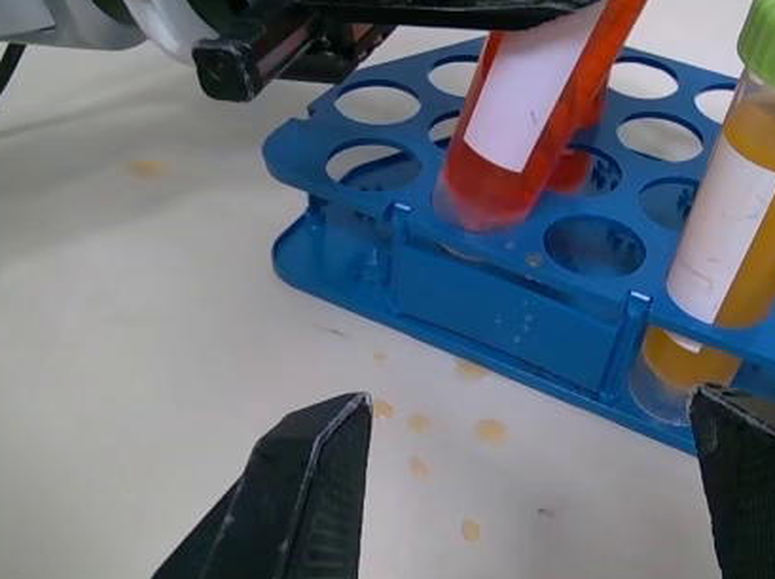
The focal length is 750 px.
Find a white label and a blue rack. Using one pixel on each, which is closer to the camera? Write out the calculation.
White label: pixel (736, 193), depth ≈ 16.1 cm
Blue rack: pixel (550, 301), depth ≈ 20.1 cm
Depths: 16.1 < 20.1
Answer: white label
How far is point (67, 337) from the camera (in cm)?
22.5
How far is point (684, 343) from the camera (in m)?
0.192
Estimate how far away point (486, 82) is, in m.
0.171
